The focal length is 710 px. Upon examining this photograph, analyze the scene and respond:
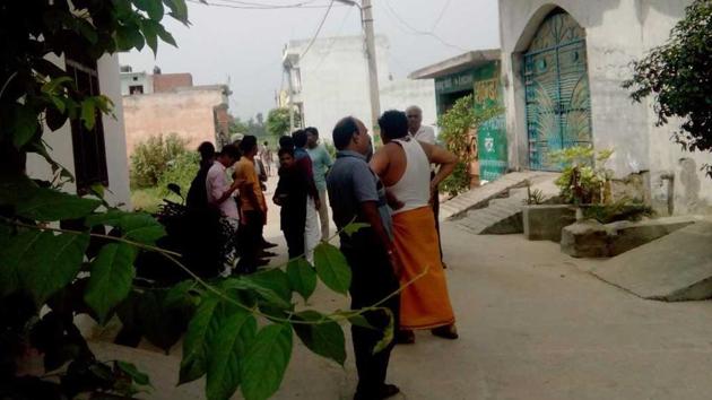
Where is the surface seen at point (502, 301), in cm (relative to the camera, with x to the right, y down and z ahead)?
(123, 85, 597)

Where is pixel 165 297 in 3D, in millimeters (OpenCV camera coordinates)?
(-382, 196, 1431)

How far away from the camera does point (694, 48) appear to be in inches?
221

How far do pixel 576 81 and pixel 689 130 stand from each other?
577 cm

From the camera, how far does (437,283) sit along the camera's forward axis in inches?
181

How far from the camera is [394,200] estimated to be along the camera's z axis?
14.7 feet

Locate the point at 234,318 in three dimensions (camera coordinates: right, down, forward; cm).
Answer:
(-20, 19, 116)

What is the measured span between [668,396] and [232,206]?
4.23 m

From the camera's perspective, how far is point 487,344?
4.75m

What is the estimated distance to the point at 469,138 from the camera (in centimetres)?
1603

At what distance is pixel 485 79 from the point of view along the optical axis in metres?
15.5

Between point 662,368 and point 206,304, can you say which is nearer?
point 206,304

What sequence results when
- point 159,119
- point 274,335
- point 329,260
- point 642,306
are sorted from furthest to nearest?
point 159,119 → point 642,306 → point 329,260 → point 274,335

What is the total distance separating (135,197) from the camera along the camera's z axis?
21.1 m

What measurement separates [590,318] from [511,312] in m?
0.60

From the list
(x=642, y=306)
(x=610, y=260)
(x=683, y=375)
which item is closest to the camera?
(x=683, y=375)

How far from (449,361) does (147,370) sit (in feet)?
5.95

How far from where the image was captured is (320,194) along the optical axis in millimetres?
8414

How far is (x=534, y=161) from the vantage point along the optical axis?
44.5 ft

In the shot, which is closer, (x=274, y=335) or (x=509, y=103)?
(x=274, y=335)

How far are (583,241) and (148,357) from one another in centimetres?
505

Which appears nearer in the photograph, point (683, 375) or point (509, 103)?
point (683, 375)

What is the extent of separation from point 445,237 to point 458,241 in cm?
46
